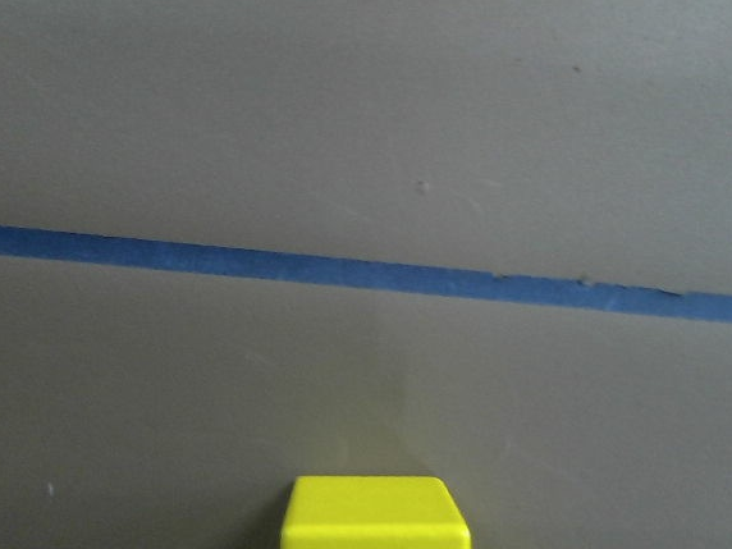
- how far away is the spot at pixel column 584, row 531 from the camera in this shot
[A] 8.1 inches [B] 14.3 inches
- A
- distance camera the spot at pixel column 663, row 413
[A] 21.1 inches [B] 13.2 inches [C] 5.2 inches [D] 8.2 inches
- D
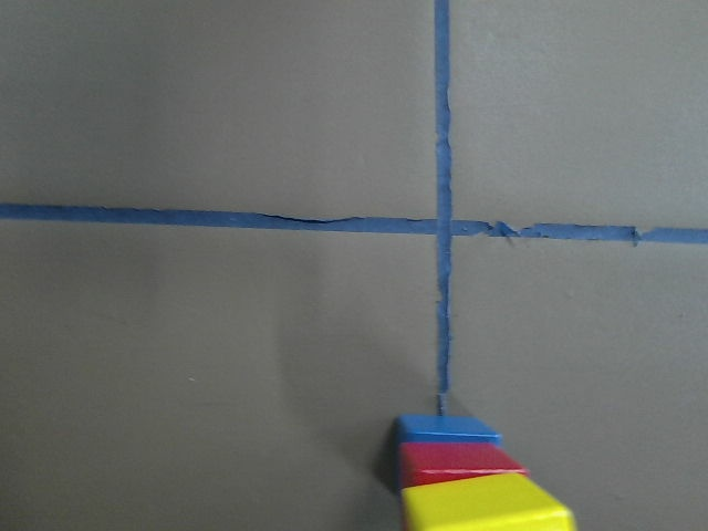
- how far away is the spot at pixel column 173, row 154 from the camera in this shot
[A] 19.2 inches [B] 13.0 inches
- B
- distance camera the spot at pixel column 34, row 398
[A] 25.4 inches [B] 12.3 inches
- B
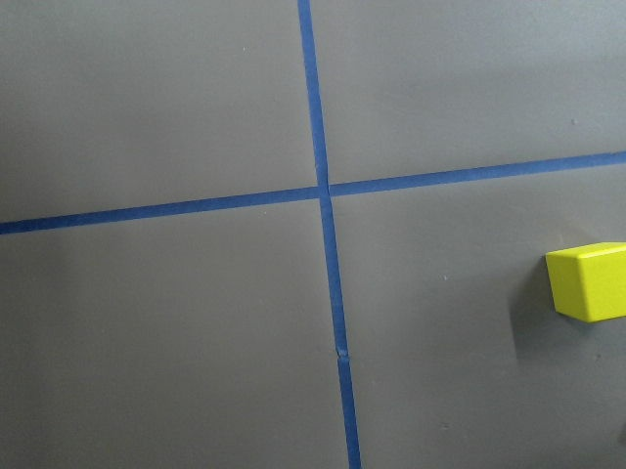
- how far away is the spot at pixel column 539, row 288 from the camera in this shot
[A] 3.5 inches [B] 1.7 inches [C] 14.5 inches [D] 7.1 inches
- C
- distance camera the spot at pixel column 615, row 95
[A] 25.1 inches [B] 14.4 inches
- B
